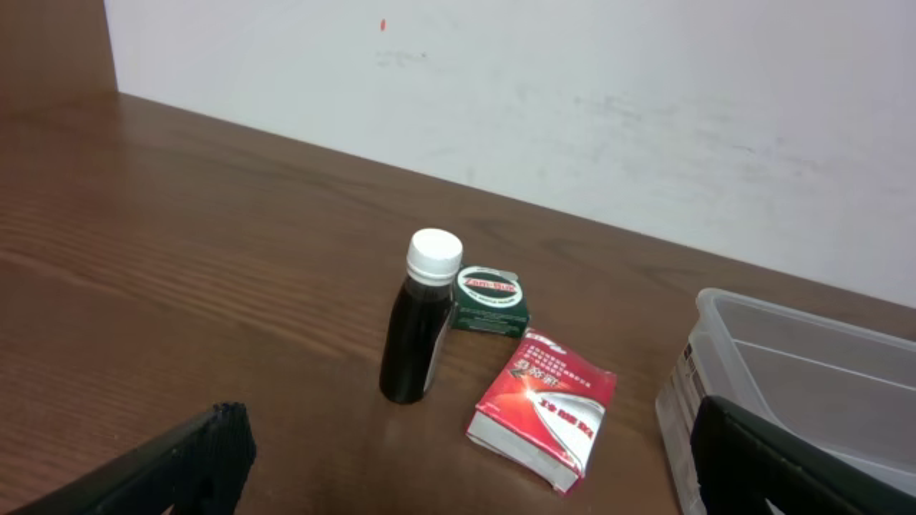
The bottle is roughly 3.6 cm across.
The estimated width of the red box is 6.7 cm.
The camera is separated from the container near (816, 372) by 32.9 cm.
